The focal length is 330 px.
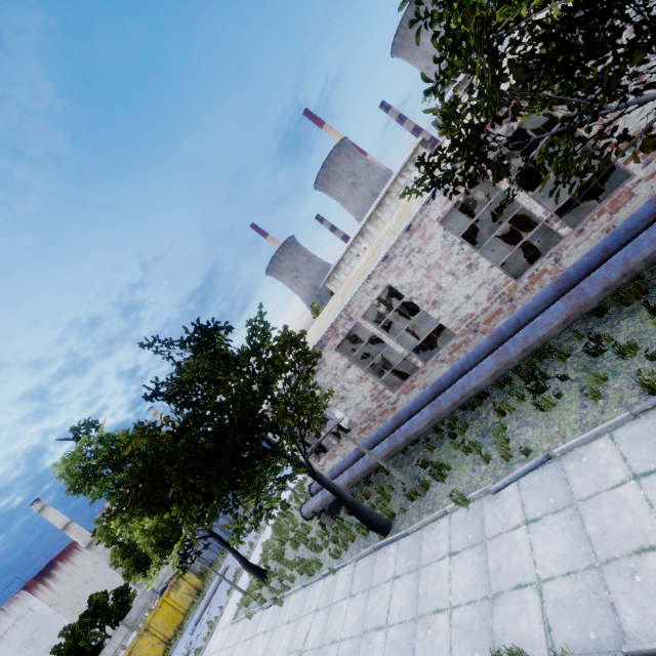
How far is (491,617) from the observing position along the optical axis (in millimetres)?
5570

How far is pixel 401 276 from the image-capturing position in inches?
449

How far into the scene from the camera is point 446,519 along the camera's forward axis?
8023 millimetres

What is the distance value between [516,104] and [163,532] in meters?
18.5

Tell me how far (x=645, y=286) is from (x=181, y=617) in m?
34.7

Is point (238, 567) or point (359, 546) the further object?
point (238, 567)

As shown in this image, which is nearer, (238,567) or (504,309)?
(504,309)

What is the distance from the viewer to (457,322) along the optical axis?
11.5 m

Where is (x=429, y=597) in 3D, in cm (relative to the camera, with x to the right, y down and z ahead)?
(216, 570, 695)

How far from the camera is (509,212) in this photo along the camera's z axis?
1894cm

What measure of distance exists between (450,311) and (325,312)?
769cm

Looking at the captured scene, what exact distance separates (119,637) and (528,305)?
40.3 meters

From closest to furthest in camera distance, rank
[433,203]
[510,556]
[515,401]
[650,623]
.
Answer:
1. [650,623]
2. [510,556]
3. [515,401]
4. [433,203]

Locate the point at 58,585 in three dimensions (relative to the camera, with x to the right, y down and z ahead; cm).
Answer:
(-6060, 5806, 7388)

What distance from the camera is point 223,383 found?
35.2ft

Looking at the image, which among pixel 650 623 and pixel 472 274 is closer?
pixel 650 623

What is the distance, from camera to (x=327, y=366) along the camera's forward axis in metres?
14.2

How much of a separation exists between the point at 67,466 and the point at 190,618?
18636 mm

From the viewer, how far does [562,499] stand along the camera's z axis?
5.83 meters

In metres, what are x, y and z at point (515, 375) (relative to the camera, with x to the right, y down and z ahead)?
(5.34, 1.36, 9.36)

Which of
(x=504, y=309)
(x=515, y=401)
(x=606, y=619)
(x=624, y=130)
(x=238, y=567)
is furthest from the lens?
(x=238, y=567)

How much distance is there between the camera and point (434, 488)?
9234mm

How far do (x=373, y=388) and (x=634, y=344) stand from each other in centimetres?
883
